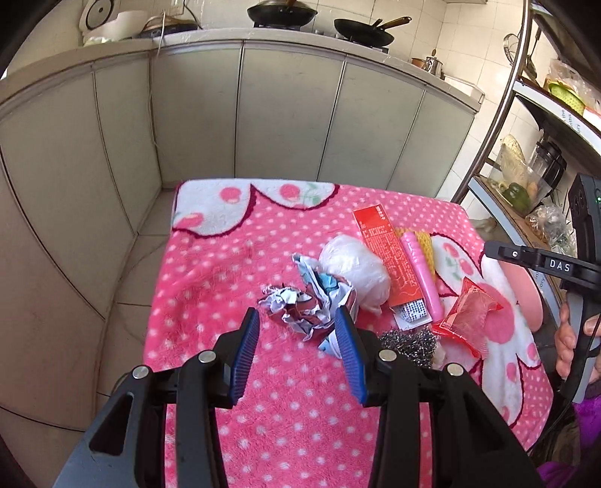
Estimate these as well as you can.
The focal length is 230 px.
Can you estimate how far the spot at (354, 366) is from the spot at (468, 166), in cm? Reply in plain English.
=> 135.1cm
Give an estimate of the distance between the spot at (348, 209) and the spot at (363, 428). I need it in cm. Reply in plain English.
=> Around 27.0cm.
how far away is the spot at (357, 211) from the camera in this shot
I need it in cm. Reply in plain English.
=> Roughly 28.2cm from the viewpoint.
